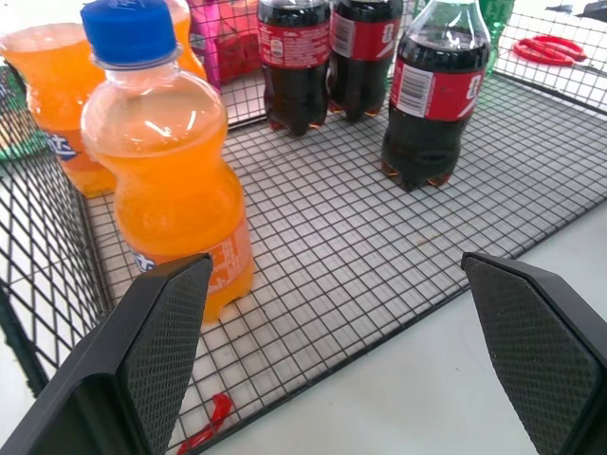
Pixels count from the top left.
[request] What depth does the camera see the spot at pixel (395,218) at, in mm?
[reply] 287
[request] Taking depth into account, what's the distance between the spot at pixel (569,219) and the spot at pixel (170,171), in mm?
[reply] 288
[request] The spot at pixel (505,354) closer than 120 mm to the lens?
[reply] yes
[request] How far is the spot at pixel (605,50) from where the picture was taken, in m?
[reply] 0.529
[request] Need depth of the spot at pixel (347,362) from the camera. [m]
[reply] 0.205
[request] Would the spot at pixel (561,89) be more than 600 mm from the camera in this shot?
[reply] no
